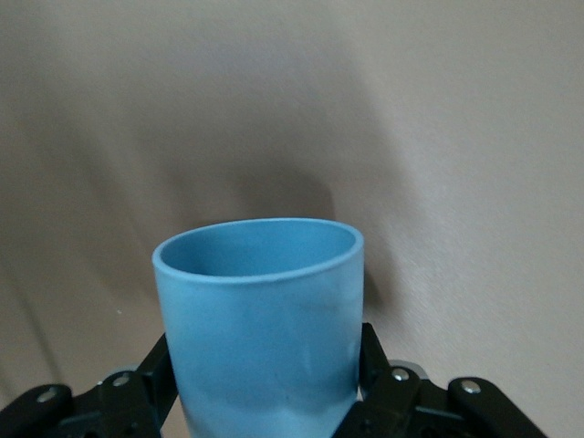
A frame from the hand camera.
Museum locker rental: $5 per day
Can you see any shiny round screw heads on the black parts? Yes, several
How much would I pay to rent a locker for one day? $5
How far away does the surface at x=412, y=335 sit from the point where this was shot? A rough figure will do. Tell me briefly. Somewhere near 17 centimetres.
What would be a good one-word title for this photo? Cup
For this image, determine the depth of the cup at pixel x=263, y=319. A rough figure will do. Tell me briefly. Around 11 centimetres.
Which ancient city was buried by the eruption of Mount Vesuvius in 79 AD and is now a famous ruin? Pompeii was buried by the eruption of Mount Vesuvius.
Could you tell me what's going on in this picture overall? A plain light-blue cup stands between two black gripper fingers at the bottom of the view. Behind it is a smooth, greyish-beige surface with soft shadows on it.
